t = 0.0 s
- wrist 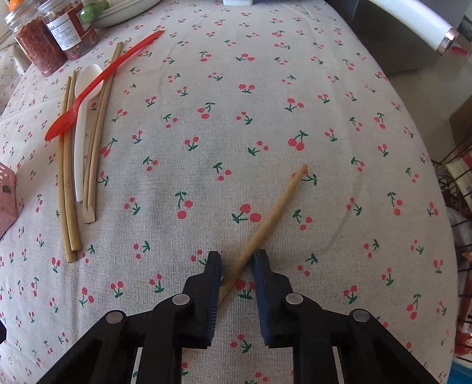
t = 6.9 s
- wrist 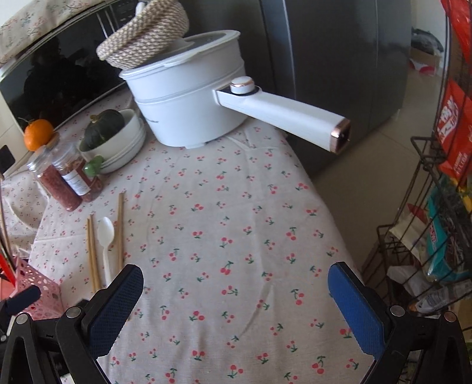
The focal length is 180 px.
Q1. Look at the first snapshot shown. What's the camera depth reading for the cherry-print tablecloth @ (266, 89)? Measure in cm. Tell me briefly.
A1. It's roughly 16.8 cm from the lens.

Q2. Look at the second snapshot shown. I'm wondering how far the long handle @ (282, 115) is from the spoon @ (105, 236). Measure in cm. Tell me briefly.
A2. About 32.3 cm apart.

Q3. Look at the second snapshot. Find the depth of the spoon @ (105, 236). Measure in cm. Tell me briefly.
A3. Maybe 30.9 cm.

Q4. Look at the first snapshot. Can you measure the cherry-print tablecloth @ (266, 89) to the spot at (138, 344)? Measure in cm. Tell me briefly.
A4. About 19.1 cm.

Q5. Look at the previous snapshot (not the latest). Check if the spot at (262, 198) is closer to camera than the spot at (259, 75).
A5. Yep

